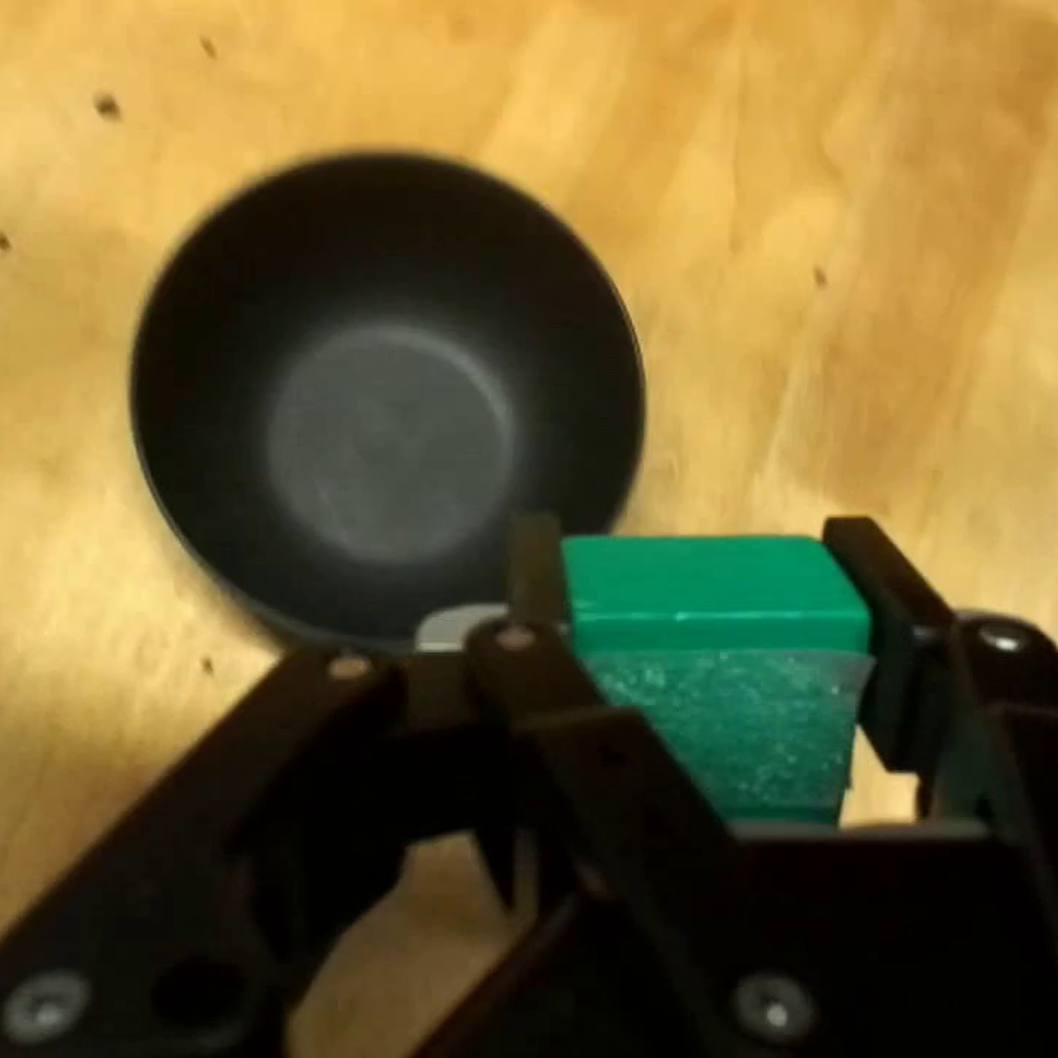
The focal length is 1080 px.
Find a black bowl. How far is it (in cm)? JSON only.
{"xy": [388, 391], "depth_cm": 42.3}
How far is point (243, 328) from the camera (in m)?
0.40
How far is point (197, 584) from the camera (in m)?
0.40
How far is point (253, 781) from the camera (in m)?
0.10
